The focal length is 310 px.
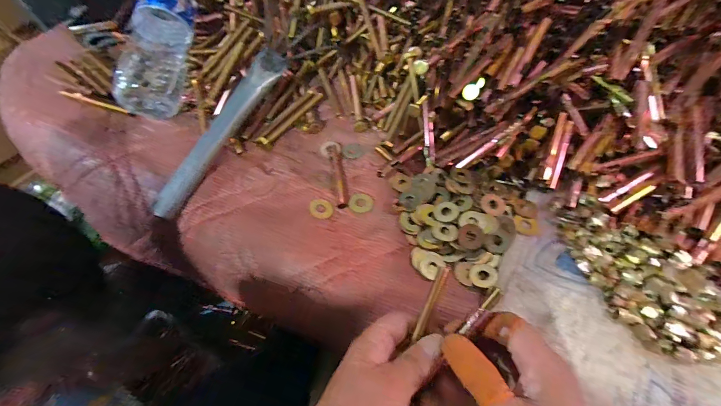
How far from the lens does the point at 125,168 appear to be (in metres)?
0.336

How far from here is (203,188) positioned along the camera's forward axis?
0.323 meters

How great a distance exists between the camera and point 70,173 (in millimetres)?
340

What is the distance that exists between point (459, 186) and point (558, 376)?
0.188m

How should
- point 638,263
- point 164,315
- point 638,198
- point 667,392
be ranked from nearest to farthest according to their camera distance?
point 667,392, point 638,263, point 638,198, point 164,315

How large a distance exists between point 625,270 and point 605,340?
65 mm

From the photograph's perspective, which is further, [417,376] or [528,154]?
[528,154]

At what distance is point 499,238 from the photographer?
29.7 cm

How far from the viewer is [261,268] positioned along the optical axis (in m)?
0.310

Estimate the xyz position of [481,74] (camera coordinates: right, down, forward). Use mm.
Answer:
(134, -142, 339)

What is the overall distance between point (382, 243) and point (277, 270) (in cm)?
10.7

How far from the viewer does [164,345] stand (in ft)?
2.152

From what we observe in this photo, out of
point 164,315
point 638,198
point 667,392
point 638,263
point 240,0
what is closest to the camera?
point 667,392

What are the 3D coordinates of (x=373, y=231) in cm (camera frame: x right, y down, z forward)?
(1.4, 2.9, 30.8)

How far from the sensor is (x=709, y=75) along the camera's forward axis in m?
0.311

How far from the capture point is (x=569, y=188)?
32.6 cm

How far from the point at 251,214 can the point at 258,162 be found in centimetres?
6.4

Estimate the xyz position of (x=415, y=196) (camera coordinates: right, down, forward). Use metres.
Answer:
(0.060, -0.007, 0.330)

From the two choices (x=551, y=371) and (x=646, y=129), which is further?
(x=646, y=129)

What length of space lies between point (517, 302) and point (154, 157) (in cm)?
39.3

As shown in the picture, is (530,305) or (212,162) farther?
(212,162)

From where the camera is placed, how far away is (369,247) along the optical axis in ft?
0.971

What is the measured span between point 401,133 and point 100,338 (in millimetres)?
666
